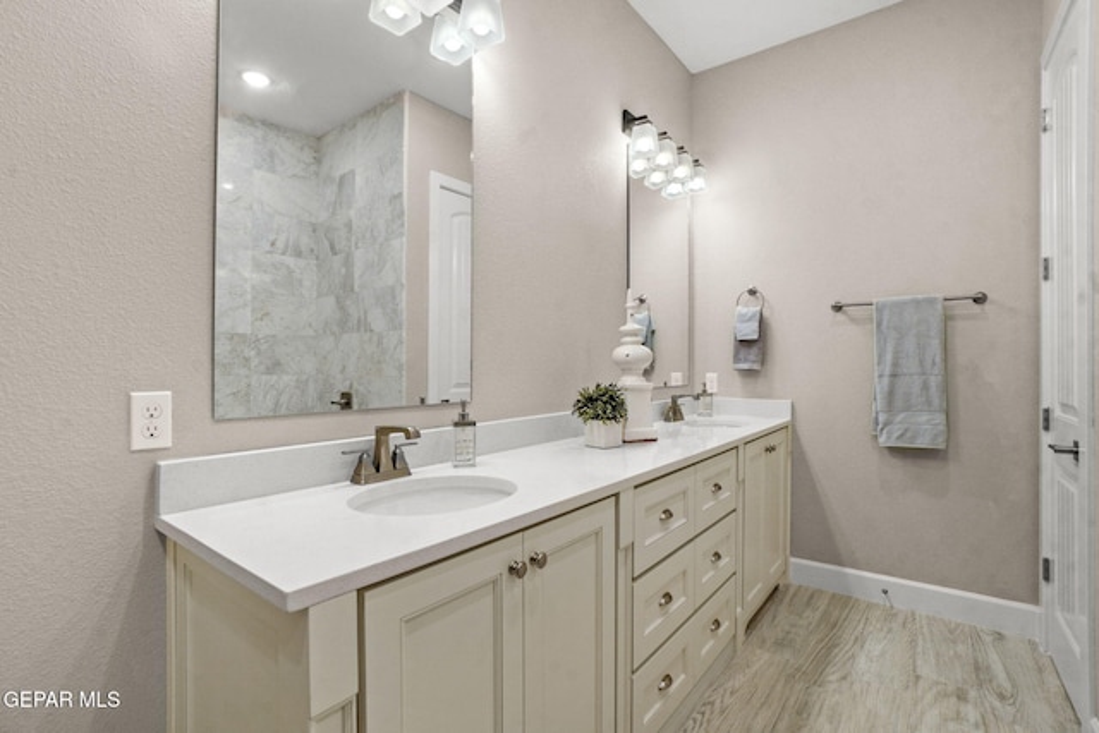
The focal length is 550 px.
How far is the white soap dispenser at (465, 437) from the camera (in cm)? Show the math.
Edges: (464, 399), (464, 467)
True span ~ 17.9 cm
Span in pixels = 467 - 399 = 68 px
Distance from the camera = focal length * true span / span in pixels = 550 * 17.9 / 68 = 144.8 cm
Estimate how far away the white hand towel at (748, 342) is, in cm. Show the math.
Edges: (750, 306), (747, 370)
True span ~ 32.2 cm
Span in pixels = sqrt((750 - 747)**2 + (370 - 306)**2) = 64 px
Distance from the camera = focal length * true span / span in pixels = 550 * 32.2 / 64 = 276.7 cm
